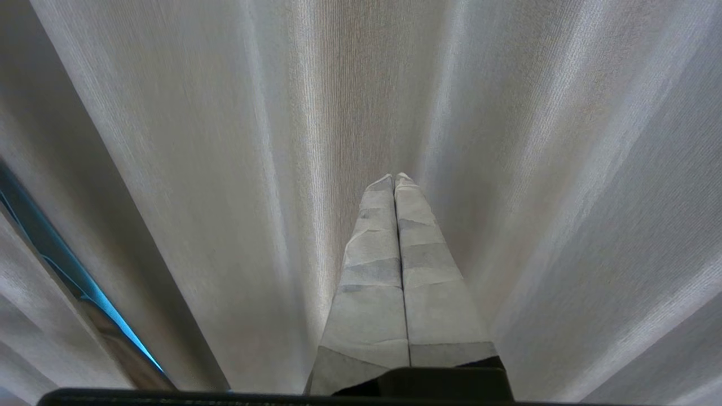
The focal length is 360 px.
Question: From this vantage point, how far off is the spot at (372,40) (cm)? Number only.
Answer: 30.4

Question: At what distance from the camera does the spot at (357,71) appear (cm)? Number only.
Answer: 31.9

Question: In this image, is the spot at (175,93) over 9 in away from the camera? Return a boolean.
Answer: True

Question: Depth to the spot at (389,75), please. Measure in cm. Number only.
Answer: 32.5

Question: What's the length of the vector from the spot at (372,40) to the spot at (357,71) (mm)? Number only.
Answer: 29

